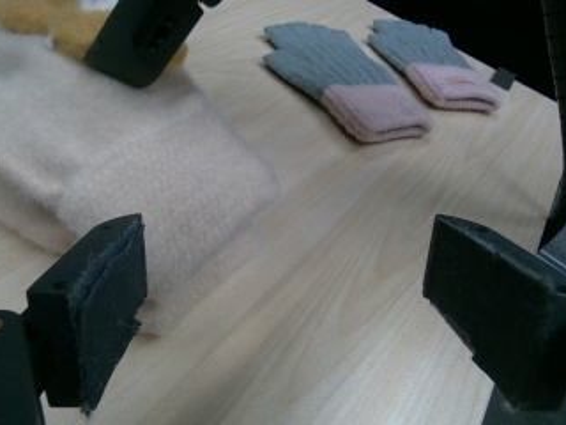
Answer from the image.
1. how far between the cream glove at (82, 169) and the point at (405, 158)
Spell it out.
twenty-two centimetres
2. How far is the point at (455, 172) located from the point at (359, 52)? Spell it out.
fifteen centimetres
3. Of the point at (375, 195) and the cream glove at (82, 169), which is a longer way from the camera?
the point at (375, 195)
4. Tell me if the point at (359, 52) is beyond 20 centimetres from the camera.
yes
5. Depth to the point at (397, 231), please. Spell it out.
twenty-three centimetres
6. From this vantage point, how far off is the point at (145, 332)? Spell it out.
fifteen centimetres
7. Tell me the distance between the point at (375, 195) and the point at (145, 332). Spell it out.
sixteen centimetres
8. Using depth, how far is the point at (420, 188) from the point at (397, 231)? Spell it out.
five centimetres
